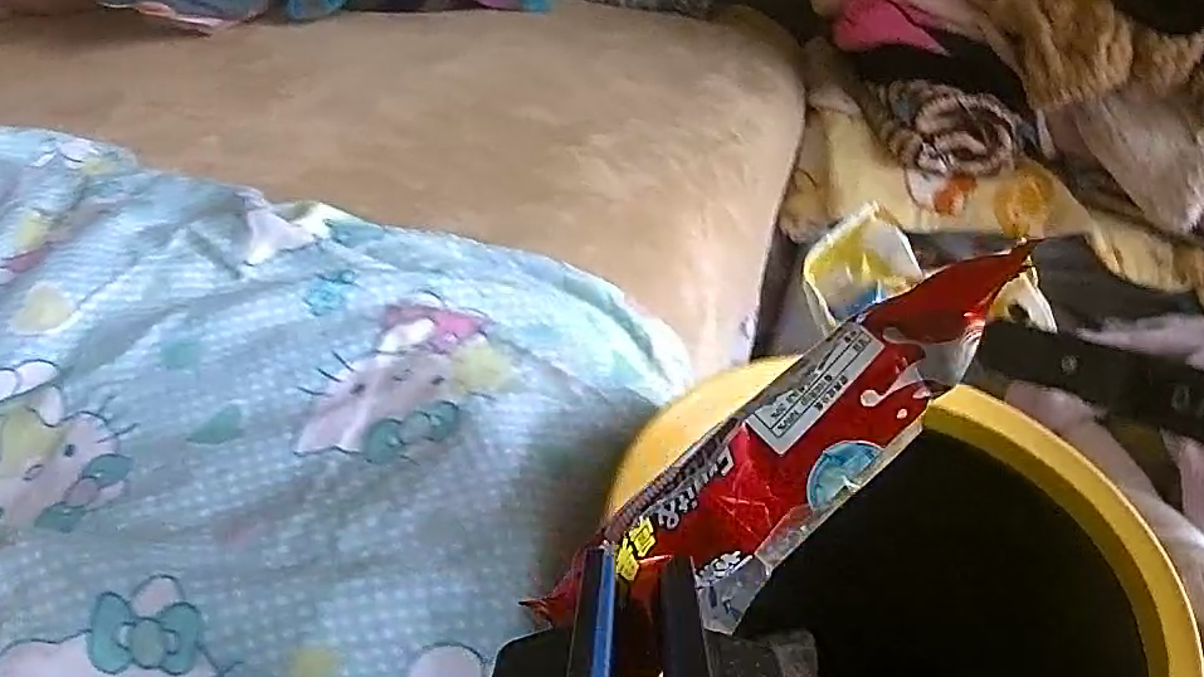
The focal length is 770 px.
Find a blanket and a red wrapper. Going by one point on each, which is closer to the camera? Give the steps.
Blanket: at (277, 464), depth ≈ 28.9 cm
Red wrapper: at (786, 459), depth ≈ 12.8 cm
Compare the depths: 12.8 < 28.9
Closer to the camera: red wrapper
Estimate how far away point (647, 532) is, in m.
0.125
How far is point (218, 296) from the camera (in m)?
0.349
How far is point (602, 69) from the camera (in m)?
0.854
